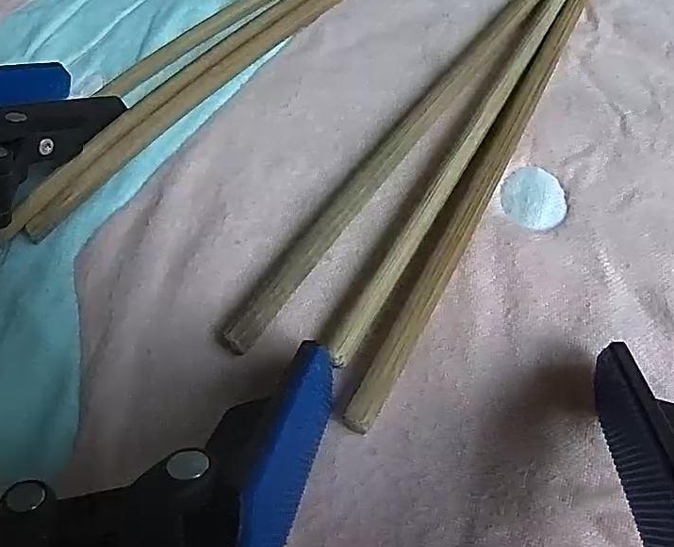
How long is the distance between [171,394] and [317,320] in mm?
41

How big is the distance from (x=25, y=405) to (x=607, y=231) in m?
0.165

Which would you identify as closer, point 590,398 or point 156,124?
point 590,398

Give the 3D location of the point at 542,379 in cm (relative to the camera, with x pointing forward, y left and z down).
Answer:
(12.3, -4.5, 2.5)

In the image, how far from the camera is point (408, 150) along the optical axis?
0.165 metres

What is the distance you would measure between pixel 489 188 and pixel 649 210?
0.045 m

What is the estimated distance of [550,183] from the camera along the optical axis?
152mm

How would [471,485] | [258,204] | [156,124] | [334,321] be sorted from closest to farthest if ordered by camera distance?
[471,485]
[334,321]
[258,204]
[156,124]

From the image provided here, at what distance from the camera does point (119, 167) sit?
0.180 m

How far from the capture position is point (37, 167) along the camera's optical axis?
0.614 ft

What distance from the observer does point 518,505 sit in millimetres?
110

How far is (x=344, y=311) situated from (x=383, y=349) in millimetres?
16

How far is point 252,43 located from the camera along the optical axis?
7.87 inches

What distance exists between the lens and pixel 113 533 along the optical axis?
7.5cm

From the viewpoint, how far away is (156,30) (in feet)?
0.730

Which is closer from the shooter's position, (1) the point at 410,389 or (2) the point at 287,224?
(1) the point at 410,389

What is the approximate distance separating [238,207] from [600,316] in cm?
10.2

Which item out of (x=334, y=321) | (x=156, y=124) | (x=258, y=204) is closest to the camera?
(x=334, y=321)

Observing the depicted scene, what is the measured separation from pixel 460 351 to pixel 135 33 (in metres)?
0.192

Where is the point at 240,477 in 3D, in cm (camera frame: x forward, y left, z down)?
(8.2, 1.5, 3.0)

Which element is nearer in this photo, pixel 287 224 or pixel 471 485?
pixel 471 485

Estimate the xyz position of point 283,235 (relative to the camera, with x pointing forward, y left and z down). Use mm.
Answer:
(157, 15, -10)

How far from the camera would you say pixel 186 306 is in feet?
0.492
